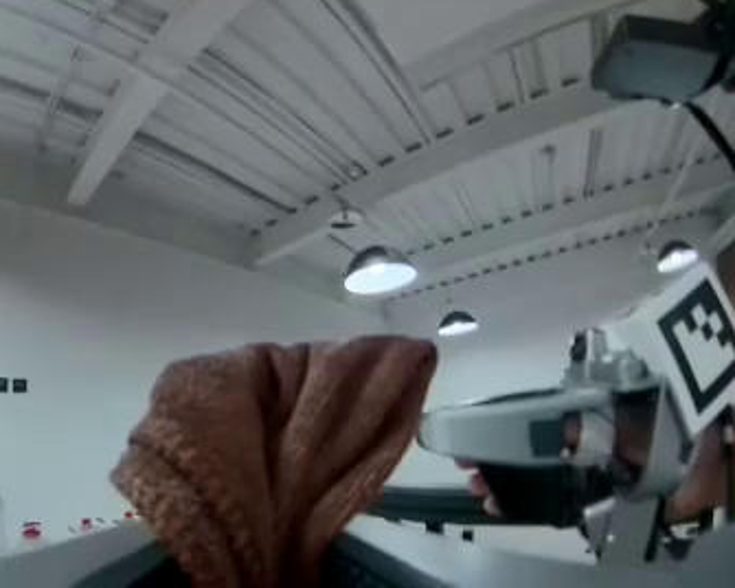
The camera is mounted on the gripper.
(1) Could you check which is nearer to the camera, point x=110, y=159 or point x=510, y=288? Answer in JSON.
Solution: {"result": "point x=110, y=159"}
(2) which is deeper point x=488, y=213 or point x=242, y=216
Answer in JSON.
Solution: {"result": "point x=488, y=213"}
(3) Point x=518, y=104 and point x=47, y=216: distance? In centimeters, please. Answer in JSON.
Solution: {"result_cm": 289}
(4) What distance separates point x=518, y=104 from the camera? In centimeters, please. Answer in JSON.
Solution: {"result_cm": 196}
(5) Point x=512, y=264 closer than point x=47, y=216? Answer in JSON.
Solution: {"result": false}
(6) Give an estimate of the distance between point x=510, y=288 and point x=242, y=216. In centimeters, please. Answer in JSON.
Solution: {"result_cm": 325}
